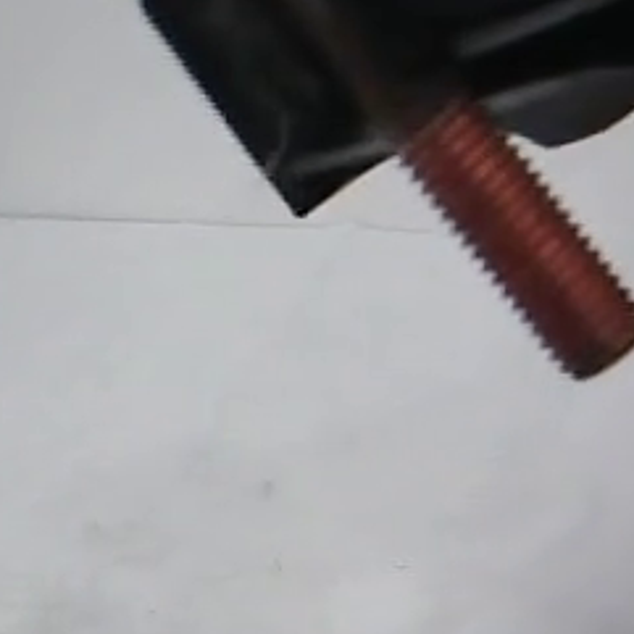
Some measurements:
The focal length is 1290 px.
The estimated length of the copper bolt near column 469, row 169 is 27 mm.
